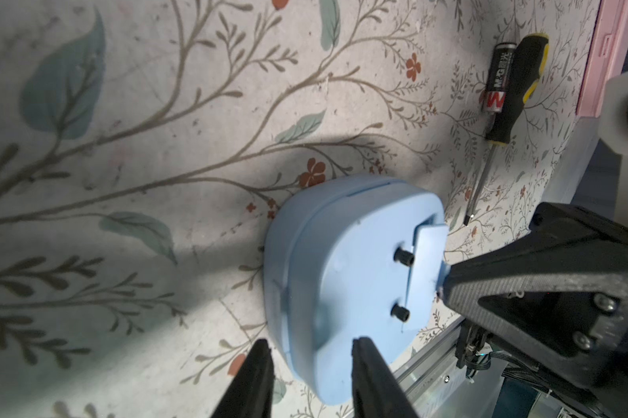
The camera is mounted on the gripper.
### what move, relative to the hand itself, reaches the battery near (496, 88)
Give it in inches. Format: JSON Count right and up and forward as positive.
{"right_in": 5.7, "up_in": 2.7, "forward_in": 6.2}

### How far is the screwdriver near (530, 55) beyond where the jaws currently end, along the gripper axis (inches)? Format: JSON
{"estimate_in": 6.6}

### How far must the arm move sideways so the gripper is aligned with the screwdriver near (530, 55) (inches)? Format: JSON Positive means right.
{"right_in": 6.7}

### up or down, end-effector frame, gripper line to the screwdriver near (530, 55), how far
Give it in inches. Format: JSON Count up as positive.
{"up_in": 3.5}

